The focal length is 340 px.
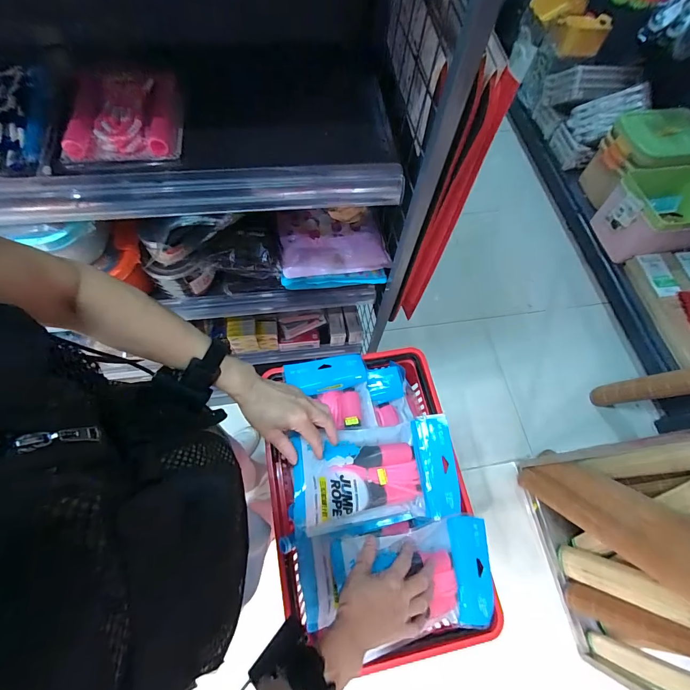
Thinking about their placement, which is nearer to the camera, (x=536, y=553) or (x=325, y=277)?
(x=325, y=277)

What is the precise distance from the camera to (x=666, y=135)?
1.422 meters

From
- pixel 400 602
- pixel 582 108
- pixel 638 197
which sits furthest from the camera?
pixel 582 108

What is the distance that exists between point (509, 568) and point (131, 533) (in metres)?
1.424

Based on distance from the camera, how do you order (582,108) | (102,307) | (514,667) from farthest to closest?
(582,108) → (514,667) → (102,307)

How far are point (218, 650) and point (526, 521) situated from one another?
1.242 m

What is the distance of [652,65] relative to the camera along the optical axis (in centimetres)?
138.7

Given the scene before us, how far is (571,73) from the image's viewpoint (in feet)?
5.305

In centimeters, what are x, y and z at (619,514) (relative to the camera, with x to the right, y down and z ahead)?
(74.3, 45.7, 93.3)

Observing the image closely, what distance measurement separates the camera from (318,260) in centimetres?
66.3

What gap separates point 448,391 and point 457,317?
1.117ft

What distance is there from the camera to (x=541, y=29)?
1.819 meters

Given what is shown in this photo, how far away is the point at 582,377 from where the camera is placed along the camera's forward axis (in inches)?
58.11

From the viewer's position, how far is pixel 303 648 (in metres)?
0.386

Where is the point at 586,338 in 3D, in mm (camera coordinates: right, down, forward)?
(1034, -29, 1475)

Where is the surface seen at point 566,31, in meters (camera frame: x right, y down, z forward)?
(1.101, -1.561, 1.716)

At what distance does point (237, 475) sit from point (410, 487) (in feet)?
0.843

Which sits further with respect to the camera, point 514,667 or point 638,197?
point 638,197

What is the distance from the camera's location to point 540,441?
1.505 metres

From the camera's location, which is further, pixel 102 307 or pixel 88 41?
pixel 88 41

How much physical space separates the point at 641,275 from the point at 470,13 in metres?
1.639

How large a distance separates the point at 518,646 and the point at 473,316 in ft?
3.955

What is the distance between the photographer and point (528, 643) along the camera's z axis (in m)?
1.136
